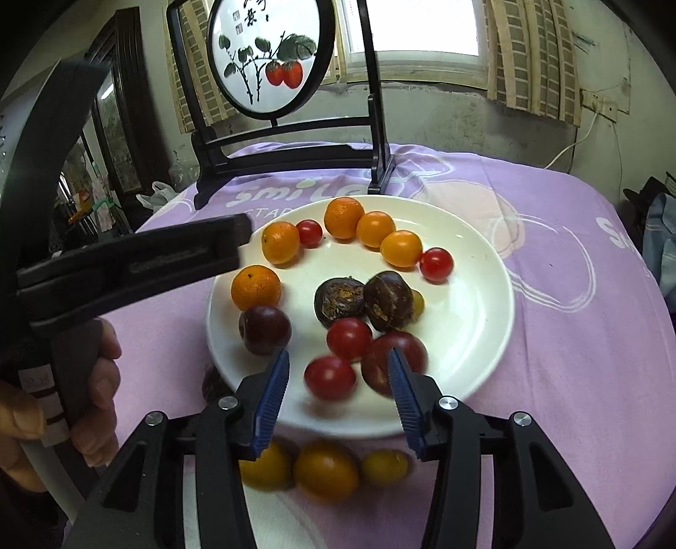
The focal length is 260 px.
Question: Would a 0.6 inches slot accommodate the tomato widthwise? Write 1 for yes and 0 for no.
Answer: 0

